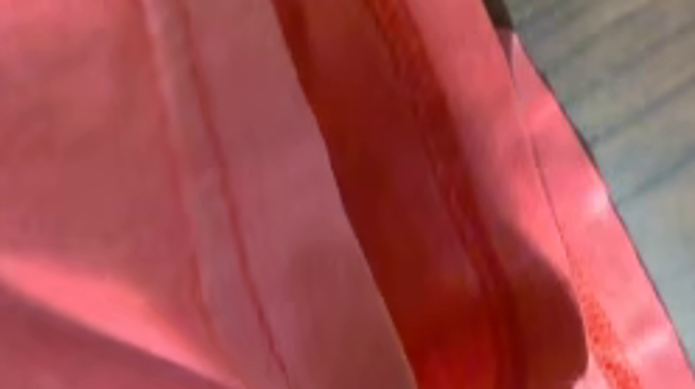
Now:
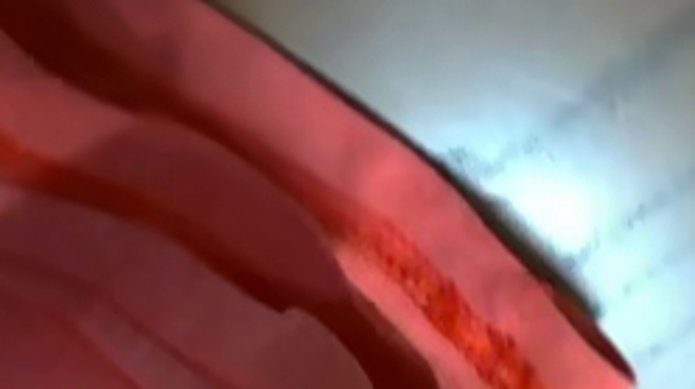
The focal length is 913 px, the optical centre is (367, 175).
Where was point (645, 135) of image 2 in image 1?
out of view
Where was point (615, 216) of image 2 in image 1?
out of view
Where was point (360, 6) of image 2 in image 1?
out of view
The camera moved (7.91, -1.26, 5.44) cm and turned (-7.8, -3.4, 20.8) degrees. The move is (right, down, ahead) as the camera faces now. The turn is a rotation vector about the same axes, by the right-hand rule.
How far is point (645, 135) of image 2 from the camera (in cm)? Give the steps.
Same point in image 1: out of view, so can't triangulate
Depth by eye ~ 14.3 cm
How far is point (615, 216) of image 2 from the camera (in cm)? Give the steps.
Same point in image 1: out of view, so can't triangulate
Depth by eye ~ 14.9 cm
